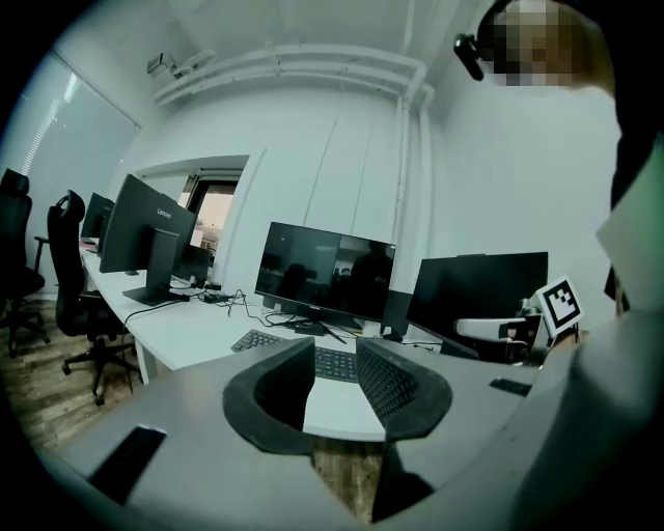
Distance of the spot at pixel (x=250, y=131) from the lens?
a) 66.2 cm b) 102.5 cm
b) 102.5 cm
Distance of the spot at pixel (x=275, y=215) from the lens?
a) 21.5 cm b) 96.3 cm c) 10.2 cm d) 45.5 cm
b) 96.3 cm
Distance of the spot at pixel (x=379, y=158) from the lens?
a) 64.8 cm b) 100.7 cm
b) 100.7 cm
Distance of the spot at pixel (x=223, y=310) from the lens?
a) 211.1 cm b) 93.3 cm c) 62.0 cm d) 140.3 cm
c) 62.0 cm
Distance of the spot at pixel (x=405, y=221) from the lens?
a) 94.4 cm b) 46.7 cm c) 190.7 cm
a) 94.4 cm
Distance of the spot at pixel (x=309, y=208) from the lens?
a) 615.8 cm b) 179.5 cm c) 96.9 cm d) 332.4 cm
c) 96.9 cm
